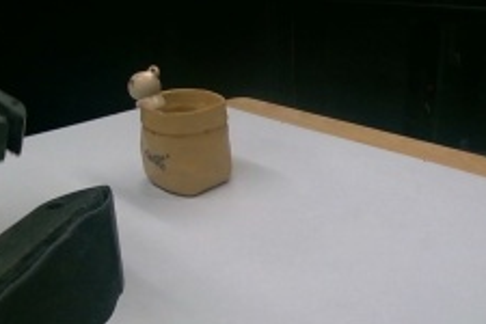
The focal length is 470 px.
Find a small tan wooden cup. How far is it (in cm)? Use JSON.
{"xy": [184, 128], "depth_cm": 38.5}
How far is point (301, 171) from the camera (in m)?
0.458
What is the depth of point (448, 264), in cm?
31.9
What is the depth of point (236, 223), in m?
0.370
